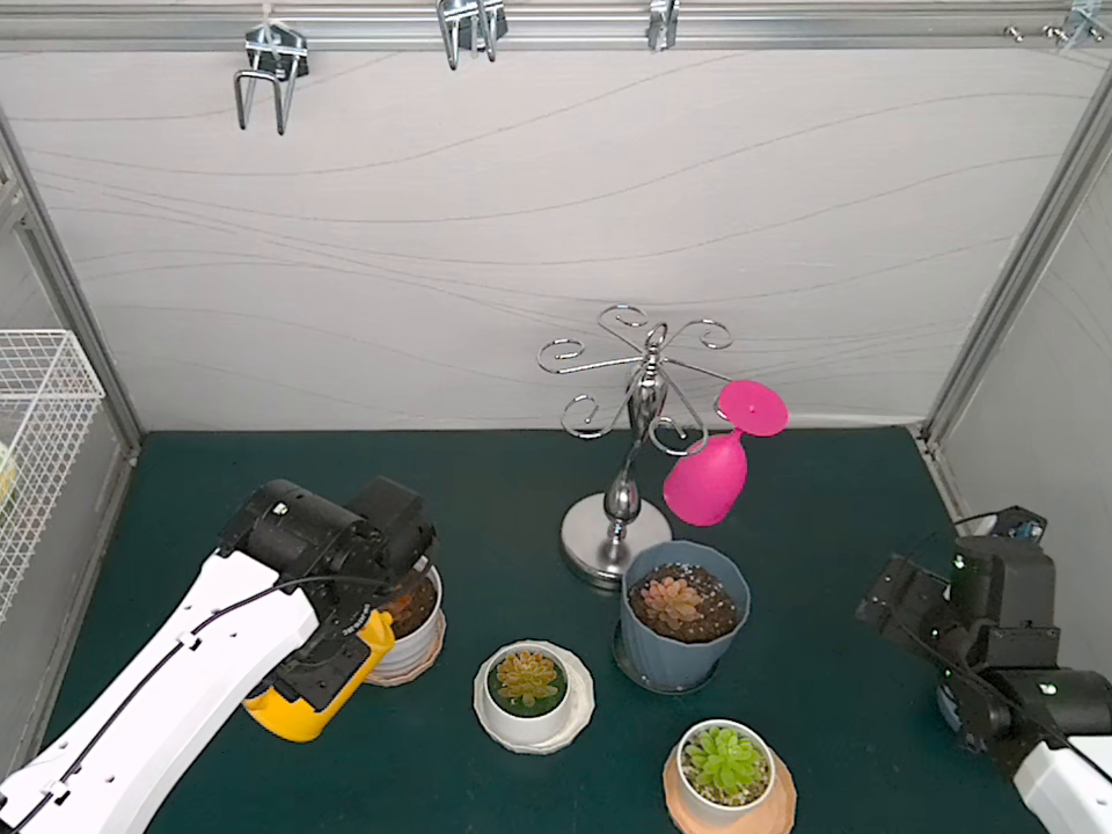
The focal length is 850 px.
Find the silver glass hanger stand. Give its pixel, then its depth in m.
(594, 539), 1.100 m
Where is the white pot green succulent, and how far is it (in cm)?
(724, 775), 80.5 cm
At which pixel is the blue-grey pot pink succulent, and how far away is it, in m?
(683, 602), 0.930 m
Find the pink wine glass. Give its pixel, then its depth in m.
(702, 485), 0.967 m
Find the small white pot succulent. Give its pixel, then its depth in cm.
(536, 697), 89.5 cm
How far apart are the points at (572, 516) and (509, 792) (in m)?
0.373
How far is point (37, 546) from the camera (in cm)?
70.4
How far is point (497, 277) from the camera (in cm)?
108.1
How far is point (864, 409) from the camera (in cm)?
127.7
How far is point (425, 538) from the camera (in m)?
0.623
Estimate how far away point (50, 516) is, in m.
0.726
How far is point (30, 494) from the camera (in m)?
0.700
